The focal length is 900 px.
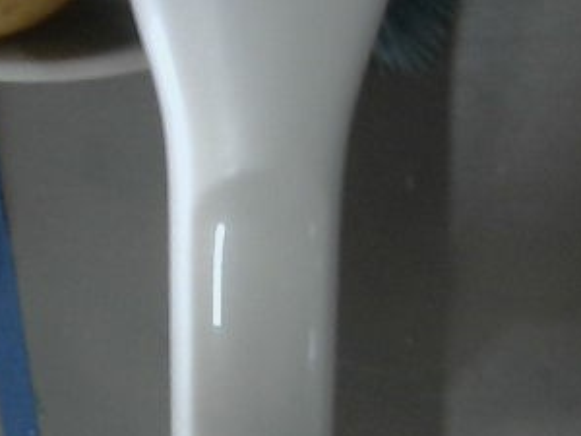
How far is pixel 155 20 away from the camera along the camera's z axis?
0.366 ft

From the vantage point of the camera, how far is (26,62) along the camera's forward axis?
148mm

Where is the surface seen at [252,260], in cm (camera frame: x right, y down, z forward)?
(-0.5, 0.5, 11.4)

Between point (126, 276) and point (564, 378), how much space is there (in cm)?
9.0

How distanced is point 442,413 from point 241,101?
0.325 ft

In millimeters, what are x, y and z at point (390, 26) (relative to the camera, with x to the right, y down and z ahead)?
(17, -33, 158)

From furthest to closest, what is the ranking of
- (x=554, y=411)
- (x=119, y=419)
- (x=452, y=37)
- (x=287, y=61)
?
(x=119, y=419), (x=554, y=411), (x=452, y=37), (x=287, y=61)

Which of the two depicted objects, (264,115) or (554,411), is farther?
(554,411)

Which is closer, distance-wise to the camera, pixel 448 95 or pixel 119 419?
pixel 448 95

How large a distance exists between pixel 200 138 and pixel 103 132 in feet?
0.235

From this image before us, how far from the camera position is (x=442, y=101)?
0.161m

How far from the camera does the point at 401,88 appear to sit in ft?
0.531

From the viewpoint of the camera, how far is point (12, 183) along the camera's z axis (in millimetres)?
187

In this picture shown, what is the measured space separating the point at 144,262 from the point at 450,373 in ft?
0.217

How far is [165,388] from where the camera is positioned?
0.651 feet

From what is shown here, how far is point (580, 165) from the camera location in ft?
0.523

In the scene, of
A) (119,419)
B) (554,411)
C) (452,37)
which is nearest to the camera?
(452,37)

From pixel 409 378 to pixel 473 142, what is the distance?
0.051m

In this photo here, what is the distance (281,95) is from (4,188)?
0.099m

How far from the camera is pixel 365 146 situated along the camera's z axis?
6.57 inches

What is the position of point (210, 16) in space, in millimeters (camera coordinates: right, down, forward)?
(-10, -24, 108)

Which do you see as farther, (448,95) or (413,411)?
(413,411)

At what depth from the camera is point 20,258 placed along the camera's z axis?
0.195 metres
